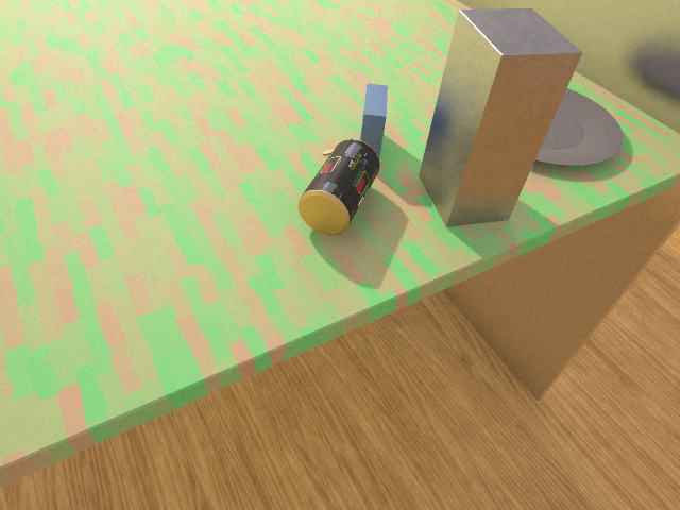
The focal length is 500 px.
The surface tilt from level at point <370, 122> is 90°.
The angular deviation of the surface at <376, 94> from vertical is 90°.
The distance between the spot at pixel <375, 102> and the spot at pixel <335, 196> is 19.3 centimeters.
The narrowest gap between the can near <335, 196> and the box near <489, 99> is 6.7 centimeters.
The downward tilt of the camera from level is 47°.
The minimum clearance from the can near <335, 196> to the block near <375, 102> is 4.0 centimeters.
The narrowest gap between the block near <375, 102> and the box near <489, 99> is 6.0 centimeters.
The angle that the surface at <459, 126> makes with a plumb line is 0°.
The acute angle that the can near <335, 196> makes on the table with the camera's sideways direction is 69°.
